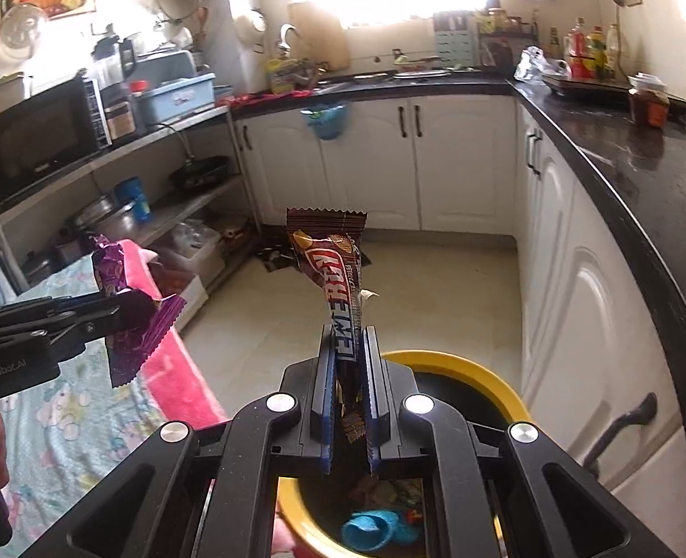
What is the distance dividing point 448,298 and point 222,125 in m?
1.316

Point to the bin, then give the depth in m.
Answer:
(485,380), 0.356 m

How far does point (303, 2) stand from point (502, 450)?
2105mm

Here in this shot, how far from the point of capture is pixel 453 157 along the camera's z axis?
4.012ft

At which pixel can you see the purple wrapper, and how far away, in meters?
(139, 344), 0.155 meters

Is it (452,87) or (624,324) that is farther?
(452,87)

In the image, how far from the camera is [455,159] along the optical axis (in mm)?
1226

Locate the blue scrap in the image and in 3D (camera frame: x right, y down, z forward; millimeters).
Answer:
(370, 527), at (29, 273, 301)

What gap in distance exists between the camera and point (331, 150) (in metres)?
1.395

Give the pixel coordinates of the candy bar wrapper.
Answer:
(331, 265)

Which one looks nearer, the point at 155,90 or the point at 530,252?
the point at 530,252

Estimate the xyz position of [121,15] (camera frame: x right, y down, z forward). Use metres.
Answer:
(-1.107, -1.251, 1.023)

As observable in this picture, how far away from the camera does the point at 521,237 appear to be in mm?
1141

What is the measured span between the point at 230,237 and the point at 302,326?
59.4cm

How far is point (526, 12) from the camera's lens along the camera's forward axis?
3.573 feet

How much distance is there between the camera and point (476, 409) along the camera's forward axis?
37.1 centimetres

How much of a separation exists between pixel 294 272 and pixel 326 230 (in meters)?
1.454

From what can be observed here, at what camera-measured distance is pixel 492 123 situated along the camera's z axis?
3.546ft

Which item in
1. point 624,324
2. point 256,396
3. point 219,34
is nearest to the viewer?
point 624,324

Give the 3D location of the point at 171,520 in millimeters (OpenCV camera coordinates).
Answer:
(-32, 46, 46)

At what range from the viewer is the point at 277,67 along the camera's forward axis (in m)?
1.635
